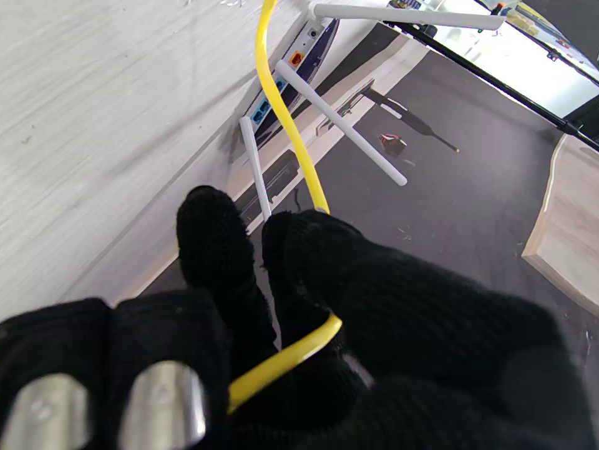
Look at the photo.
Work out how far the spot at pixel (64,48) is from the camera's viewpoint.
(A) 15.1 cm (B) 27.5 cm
A
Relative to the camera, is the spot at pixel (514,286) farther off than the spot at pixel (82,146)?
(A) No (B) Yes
B
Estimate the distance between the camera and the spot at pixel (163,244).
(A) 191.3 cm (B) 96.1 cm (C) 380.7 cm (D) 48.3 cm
D
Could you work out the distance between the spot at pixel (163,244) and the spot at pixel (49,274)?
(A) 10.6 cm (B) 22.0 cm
B
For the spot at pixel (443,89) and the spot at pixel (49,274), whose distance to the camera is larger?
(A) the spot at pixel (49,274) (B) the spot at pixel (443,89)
B
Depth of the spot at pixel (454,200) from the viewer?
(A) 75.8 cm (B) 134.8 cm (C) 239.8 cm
A
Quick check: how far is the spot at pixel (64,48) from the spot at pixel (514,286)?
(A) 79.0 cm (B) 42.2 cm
A
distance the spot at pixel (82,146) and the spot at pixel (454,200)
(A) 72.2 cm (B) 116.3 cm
A
